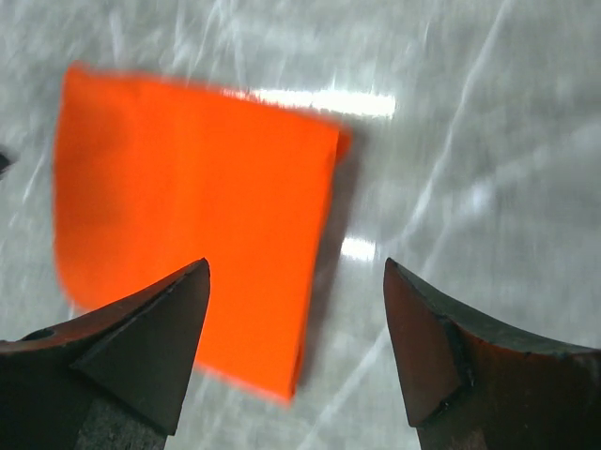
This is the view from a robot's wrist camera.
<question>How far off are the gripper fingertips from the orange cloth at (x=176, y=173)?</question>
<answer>I'd put it at 163 mm.</answer>
